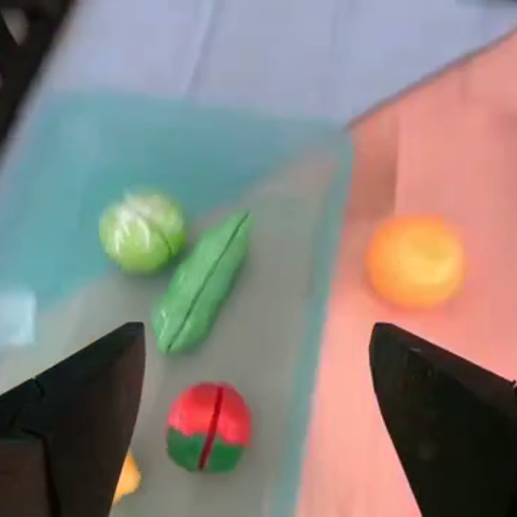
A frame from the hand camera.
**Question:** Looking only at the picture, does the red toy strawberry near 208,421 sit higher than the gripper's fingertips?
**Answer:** no

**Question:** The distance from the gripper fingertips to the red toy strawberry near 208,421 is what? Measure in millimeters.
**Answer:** 130

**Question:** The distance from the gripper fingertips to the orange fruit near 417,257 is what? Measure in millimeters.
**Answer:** 174

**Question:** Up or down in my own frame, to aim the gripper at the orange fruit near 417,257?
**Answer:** down

